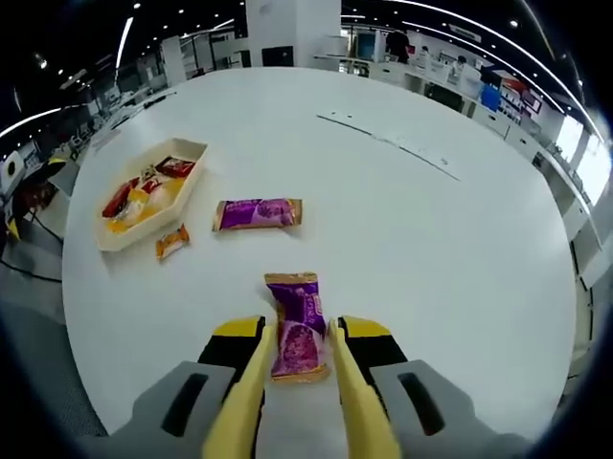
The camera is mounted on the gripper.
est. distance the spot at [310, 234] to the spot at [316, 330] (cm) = 9.0
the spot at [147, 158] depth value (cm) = 25.9
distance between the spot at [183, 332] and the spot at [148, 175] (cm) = 25.4
